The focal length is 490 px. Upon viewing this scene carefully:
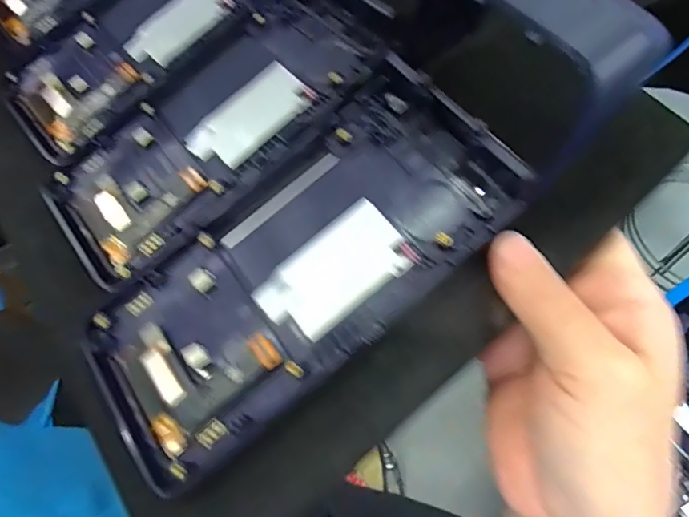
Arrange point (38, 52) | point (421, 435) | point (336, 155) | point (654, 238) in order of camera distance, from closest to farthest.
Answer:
point (336, 155), point (38, 52), point (421, 435), point (654, 238)

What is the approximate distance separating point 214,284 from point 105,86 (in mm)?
131

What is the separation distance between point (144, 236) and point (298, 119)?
8.1 cm

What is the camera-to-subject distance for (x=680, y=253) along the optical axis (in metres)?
1.023

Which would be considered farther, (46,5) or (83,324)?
(46,5)

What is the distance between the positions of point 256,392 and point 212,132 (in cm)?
11.7

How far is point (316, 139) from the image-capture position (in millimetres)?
204

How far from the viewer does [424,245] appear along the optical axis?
17.5 cm

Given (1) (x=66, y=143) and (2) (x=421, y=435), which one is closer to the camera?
(1) (x=66, y=143)

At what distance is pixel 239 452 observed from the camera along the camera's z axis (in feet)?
0.562

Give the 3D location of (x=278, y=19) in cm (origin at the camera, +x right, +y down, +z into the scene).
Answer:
(-3.2, -11.6, 23.8)

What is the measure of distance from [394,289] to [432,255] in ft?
0.059

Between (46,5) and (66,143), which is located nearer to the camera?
(66,143)

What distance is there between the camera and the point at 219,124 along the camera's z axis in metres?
0.224

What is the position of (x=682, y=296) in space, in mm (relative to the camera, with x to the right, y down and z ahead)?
(504, 57, 706)

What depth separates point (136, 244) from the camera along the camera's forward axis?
212mm

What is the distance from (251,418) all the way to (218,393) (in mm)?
15

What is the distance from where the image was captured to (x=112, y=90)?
0.251 m

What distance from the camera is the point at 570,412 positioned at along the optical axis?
0.472 ft

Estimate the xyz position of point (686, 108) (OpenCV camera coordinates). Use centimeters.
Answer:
(69.7, -30.5, 94.9)

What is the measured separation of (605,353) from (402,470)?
881 millimetres

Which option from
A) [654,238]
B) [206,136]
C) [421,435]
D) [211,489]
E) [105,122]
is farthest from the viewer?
[654,238]

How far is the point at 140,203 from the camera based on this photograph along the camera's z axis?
218mm
